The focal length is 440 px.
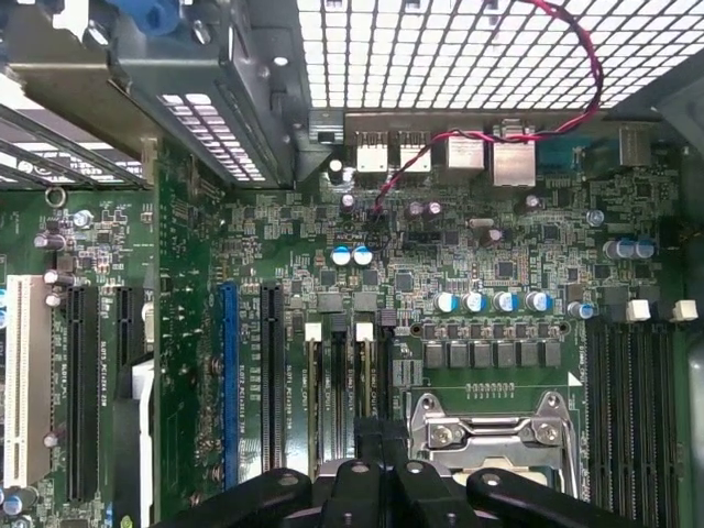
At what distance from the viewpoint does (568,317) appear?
195 millimetres

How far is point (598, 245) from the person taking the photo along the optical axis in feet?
0.65

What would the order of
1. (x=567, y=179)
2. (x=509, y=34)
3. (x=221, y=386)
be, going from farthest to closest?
(x=567, y=179)
(x=221, y=386)
(x=509, y=34)

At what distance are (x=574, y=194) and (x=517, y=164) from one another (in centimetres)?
4.9

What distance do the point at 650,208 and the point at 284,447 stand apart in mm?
197

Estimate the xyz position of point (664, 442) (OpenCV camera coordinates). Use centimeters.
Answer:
(14.0, 7.6, 19.1)

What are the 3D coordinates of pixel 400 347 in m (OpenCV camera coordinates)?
(0.022, 0.034, 0.193)

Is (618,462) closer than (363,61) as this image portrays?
No

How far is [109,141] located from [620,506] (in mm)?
245

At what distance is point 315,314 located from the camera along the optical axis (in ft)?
0.63

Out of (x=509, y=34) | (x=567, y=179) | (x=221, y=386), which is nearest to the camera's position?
(x=509, y=34)

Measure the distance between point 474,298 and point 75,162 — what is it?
6.44 inches

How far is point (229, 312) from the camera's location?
0.18 m

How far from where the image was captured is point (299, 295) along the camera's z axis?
19.2 centimetres

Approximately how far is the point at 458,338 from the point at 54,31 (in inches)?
6.68

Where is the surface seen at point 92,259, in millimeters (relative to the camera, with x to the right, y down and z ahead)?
(-113, -5, 191)

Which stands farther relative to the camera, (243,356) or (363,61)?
(243,356)

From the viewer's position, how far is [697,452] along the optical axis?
192mm

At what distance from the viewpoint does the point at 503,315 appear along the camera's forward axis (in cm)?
19.4

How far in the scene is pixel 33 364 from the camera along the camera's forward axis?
0.583 ft

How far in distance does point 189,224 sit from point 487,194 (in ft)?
0.40

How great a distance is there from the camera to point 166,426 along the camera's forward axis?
0.12m
